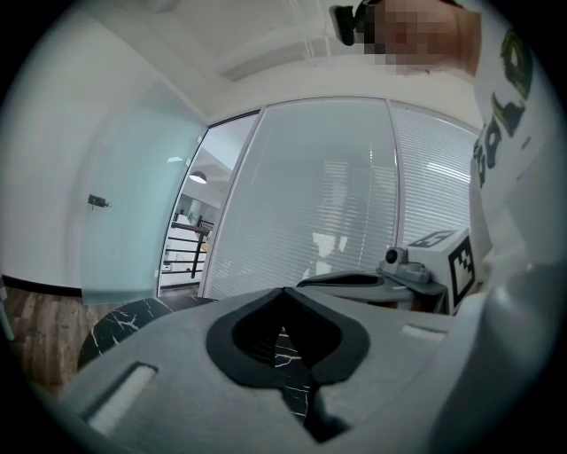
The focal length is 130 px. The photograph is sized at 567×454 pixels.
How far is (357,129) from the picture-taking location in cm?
74.5

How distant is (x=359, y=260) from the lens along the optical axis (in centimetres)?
60.8

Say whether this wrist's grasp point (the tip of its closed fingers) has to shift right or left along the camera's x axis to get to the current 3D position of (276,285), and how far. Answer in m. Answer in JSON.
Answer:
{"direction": "left", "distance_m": 0.050}

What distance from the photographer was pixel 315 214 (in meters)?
0.732

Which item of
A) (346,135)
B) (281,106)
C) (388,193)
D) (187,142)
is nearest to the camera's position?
(388,193)

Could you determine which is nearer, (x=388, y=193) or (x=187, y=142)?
(x=388, y=193)

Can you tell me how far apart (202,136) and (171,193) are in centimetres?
89.1

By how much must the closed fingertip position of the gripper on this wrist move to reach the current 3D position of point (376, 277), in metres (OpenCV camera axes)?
(0.099, 0.006, 0.021)

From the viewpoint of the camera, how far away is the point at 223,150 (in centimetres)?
193.6

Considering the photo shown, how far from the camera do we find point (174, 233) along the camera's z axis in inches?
68.28

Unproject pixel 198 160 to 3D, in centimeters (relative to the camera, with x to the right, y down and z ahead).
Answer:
(-181.7, -137.4, 240.1)

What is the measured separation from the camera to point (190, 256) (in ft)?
6.708

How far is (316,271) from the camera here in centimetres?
66.5

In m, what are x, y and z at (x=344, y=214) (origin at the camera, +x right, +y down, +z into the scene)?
(0.321, -0.060, 0.680)

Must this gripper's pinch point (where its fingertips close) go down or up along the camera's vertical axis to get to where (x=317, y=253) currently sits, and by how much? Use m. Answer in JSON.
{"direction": "down", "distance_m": 0.093}

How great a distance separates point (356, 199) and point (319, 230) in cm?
26.6

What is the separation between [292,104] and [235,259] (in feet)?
4.730

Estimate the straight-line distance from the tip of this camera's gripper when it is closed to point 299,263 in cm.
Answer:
61.8

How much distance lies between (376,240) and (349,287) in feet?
2.100

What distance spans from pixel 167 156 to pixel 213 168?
5.094 feet

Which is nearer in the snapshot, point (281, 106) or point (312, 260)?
point (312, 260)

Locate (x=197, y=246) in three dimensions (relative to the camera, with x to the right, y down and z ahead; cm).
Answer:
(-152.7, 36.3, 208.8)

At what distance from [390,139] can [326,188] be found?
1.919ft

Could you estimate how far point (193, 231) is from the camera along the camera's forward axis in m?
2.049

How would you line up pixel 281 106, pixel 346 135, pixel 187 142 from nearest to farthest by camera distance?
pixel 346 135
pixel 281 106
pixel 187 142

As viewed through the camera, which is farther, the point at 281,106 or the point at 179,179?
the point at 179,179

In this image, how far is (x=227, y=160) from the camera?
211.1cm
